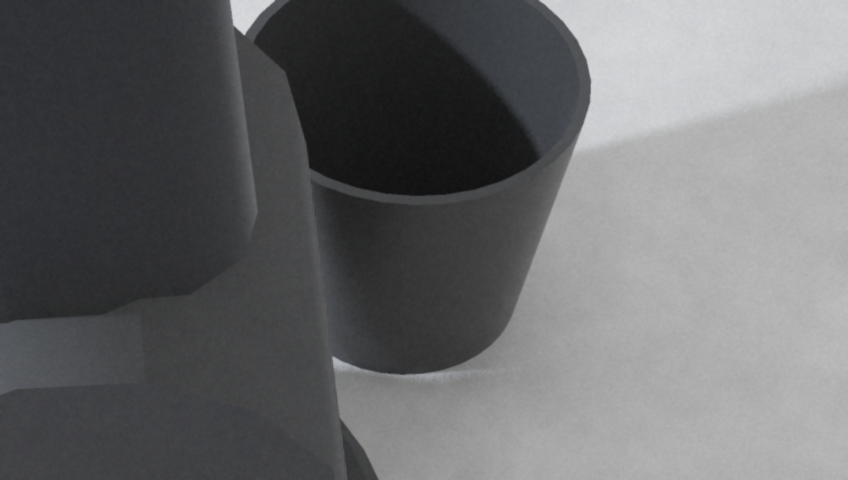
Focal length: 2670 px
The cup @ x=428, y=136 is at a depth of 74.6 cm.
The picture puts the spot at x=503, y=69 at a depth of 72.3 cm.
From where the picture was taken, the spot at x=312, y=155 is about 73.6 cm away.
